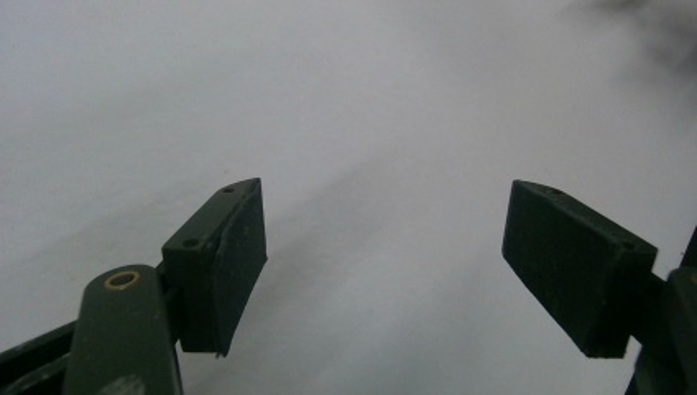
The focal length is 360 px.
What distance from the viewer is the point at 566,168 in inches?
8.24

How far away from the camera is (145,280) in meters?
0.064

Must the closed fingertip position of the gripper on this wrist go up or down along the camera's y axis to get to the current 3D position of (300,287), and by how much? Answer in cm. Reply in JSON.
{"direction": "down", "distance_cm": 3.2}

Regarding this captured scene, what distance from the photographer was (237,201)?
8.4 centimetres

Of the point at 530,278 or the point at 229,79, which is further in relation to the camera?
the point at 229,79

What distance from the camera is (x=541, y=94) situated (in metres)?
0.230

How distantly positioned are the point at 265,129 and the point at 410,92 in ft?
0.275

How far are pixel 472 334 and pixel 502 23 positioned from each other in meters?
0.213

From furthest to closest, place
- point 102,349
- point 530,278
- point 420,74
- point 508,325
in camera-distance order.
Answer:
point 420,74, point 508,325, point 530,278, point 102,349

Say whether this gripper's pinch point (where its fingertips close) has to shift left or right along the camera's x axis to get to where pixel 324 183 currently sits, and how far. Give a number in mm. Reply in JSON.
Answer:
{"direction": "left", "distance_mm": 21}

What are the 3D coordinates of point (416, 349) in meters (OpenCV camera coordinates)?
(0.027, 0.060, 0.141)

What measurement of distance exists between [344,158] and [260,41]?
0.246ft

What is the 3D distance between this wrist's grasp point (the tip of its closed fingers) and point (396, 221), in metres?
0.052

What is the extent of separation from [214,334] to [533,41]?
0.911 feet

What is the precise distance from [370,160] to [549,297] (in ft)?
0.338

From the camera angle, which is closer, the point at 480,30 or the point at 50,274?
the point at 50,274

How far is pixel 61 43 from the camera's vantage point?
5.83 inches

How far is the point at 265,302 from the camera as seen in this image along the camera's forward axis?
0.132 m

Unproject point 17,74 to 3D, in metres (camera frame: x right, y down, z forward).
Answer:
(-0.128, -0.048, 0.138)

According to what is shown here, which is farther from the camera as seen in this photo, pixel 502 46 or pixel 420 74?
pixel 502 46

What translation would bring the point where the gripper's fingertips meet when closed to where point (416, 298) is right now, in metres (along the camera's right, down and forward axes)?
(0.019, 0.040, 0.038)

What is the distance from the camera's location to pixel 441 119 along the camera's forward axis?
0.640ft

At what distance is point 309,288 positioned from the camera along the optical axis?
138 mm

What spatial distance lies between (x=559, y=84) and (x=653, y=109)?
0.087 m

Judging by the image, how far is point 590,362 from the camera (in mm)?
162

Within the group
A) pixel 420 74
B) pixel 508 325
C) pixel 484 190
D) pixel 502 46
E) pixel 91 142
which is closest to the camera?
pixel 91 142

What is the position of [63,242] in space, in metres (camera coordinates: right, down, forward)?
(-0.097, 0.015, 0.120)
